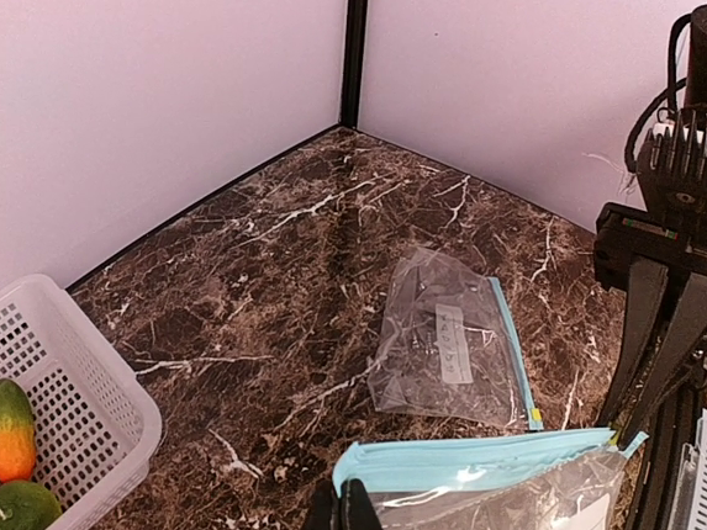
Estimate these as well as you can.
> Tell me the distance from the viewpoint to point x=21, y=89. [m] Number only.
0.337
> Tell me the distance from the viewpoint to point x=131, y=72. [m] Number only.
0.453
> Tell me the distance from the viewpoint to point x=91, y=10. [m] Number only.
0.362
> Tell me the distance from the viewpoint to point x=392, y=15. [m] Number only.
0.739
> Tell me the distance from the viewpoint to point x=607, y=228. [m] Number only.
0.180
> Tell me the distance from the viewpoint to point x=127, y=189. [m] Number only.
0.532
